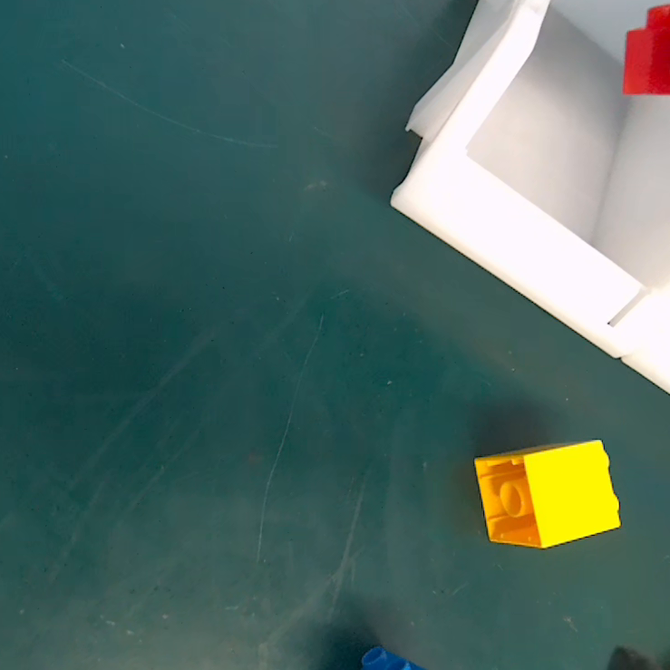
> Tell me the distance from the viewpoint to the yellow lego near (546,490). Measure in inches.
About 8.9 in from the camera.
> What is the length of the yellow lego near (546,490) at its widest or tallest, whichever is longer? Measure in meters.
Approximately 0.049 m.
